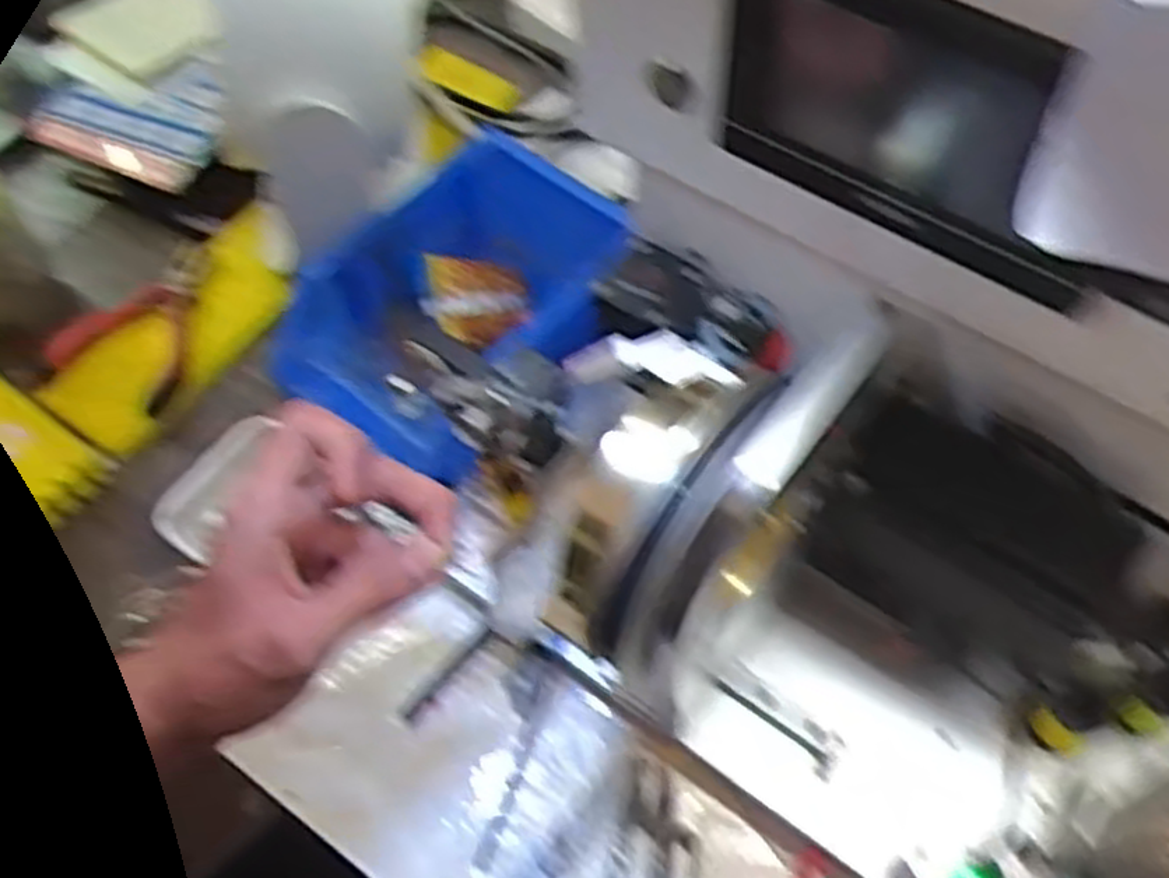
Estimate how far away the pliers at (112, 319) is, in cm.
63.9
